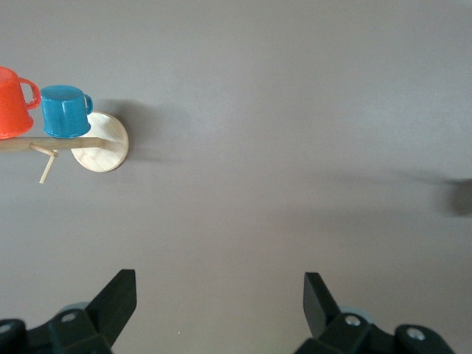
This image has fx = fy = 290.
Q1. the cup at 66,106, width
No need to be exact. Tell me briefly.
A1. roughly 3 inches

